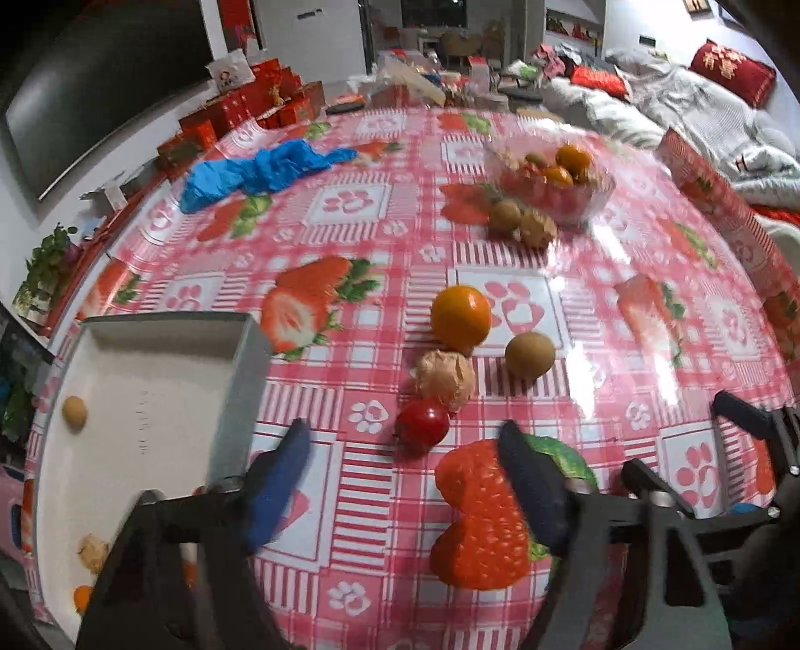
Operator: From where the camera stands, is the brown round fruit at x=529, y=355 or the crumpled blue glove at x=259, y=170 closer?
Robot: Should be the brown round fruit.
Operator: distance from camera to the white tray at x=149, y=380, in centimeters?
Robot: I'd say 17 cm.
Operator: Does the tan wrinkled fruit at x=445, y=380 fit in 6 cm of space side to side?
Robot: yes
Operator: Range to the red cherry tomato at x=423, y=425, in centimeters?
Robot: The depth is 13 cm.
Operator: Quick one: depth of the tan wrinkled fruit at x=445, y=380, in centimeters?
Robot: Close to 14 cm.
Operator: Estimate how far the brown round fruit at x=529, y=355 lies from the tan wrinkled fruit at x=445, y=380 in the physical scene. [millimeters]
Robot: Somewhere around 45 mm.
